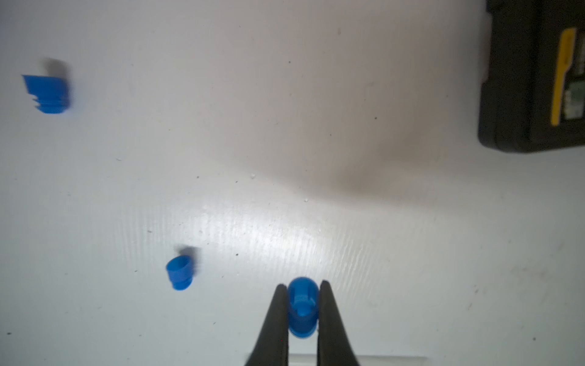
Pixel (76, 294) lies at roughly 0.174 m from the camera.
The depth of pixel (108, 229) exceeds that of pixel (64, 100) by 0.022 m.
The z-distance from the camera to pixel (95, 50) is 0.132 m.
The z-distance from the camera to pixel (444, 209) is 0.146 m.
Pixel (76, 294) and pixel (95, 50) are 0.182 m apart.
